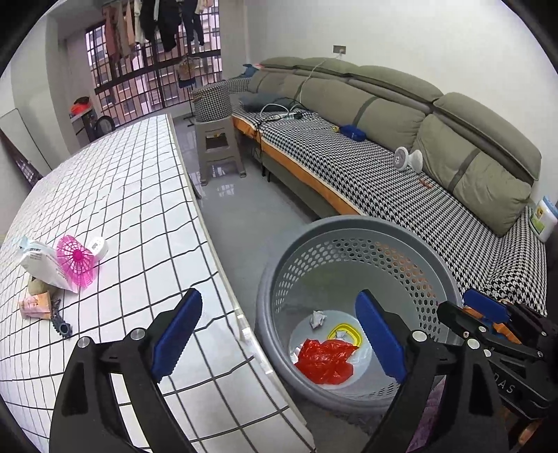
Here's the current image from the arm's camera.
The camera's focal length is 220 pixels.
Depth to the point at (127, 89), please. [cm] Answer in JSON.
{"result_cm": 226.2}

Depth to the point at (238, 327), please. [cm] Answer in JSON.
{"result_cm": 16.0}

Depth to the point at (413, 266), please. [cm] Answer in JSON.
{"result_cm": 28.5}

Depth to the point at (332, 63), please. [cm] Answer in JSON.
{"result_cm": 135.8}

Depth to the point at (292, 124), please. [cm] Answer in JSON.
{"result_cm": 125.6}

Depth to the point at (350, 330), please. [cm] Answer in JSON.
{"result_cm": 42.4}

